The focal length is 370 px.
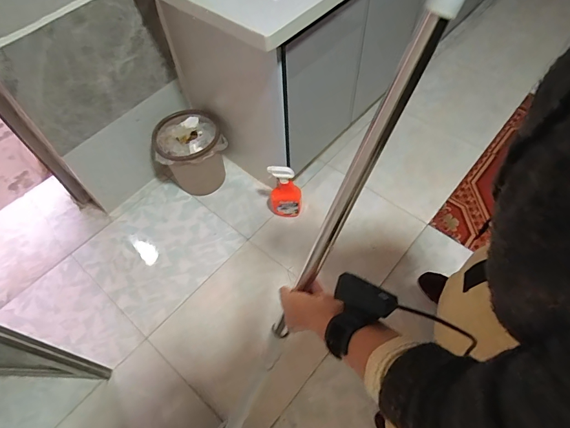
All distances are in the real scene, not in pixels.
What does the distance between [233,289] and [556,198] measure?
1185mm

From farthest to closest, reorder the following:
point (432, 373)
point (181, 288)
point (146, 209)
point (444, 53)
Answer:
point (444, 53) > point (146, 209) > point (181, 288) > point (432, 373)

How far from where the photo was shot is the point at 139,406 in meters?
1.13

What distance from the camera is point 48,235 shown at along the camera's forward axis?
4.797ft

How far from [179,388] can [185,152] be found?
0.82 meters

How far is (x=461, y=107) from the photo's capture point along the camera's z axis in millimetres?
1819

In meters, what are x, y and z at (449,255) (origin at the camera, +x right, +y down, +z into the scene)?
(0.595, 0.151, 1.321)

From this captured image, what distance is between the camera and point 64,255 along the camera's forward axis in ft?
4.65

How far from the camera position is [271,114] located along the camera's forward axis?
156.8 cm

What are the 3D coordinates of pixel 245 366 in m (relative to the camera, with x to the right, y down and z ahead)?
(-0.125, 0.480, 1.152)

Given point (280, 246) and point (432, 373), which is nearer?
point (432, 373)

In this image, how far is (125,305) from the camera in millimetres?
1291

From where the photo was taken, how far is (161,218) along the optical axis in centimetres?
147.4

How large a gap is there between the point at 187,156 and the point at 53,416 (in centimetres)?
91.2

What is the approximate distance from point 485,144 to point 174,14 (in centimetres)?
140.0

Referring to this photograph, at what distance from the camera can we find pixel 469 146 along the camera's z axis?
166.6cm

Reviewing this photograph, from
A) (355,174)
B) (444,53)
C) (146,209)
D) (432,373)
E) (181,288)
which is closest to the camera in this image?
(432,373)

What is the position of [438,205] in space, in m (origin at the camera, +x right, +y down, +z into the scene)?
(0.611, -0.035, 1.453)

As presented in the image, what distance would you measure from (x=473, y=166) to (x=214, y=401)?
4.443 ft

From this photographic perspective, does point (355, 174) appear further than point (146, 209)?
No

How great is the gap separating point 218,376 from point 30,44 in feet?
3.54

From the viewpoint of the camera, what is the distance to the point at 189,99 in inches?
56.35

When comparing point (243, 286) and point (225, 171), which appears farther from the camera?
point (225, 171)
